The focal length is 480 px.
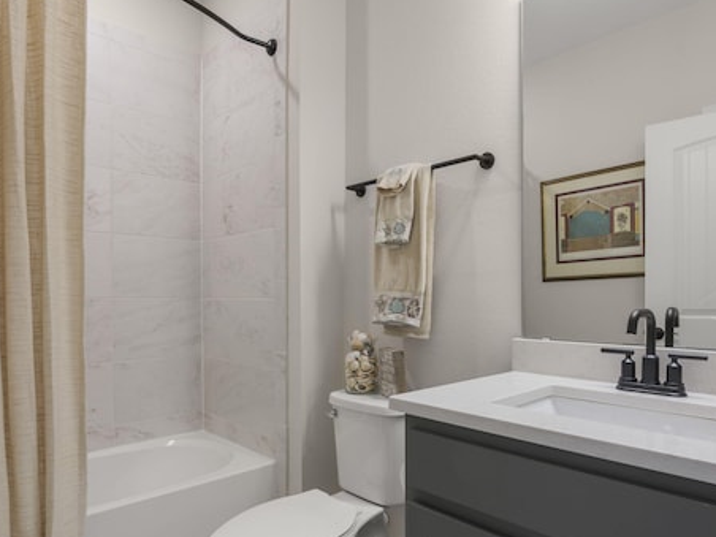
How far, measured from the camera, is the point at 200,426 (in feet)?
8.28

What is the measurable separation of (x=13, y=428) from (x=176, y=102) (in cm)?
180

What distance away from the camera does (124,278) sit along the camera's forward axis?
2338 millimetres

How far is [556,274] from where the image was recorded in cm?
138

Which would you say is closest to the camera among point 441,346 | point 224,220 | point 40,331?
point 40,331

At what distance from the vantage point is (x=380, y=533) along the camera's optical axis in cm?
160

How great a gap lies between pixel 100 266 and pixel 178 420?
839 millimetres

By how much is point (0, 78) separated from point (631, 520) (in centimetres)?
177

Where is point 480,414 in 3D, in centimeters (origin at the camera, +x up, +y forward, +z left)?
(-28, 92, -24)

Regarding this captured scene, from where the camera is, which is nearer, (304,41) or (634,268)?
(634,268)

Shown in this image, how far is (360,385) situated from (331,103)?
116 centimetres

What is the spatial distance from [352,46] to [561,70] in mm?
972

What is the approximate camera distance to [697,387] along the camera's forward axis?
3.59 ft

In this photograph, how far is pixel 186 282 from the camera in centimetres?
255

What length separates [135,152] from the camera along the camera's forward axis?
240cm

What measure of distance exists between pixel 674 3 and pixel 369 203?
3.73 ft

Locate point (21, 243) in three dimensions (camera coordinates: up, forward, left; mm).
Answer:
(63, 1310, 874)

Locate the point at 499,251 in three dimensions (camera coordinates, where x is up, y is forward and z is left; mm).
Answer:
(54, 1517, -452)

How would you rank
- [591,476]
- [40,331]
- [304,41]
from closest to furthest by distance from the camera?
[591,476] < [40,331] < [304,41]

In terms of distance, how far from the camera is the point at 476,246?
159cm

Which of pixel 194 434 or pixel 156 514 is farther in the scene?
pixel 194 434

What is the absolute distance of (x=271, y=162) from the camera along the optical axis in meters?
2.12
